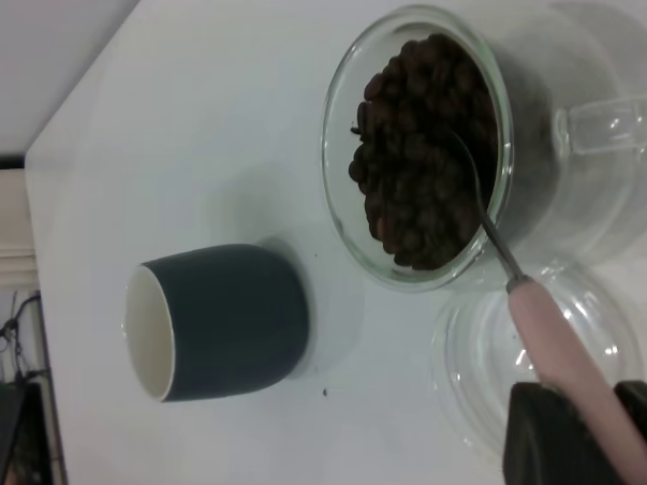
How far is pixel (x=338, y=252) beyond the spoon @ (x=555, y=349) as seen from the camera in cm? -> 23.9
Who's closer to the camera, pixel (x=443, y=63) or pixel (x=156, y=427)? -> pixel (x=443, y=63)
Check which of pixel (x=49, y=105) and pixel (x=475, y=101) is farther from the camera. -> pixel (x=49, y=105)
Estimate depth: pixel (x=123, y=184). Report lengths in cm. -> 62.4
does pixel (x=469, y=194) sit further than 50 centimetres away from the lens
True or false? -> False.
Find the distance between the spoon @ (x=555, y=349) and pixel (x=49, y=105). Report lengths in cm. -> 75.4
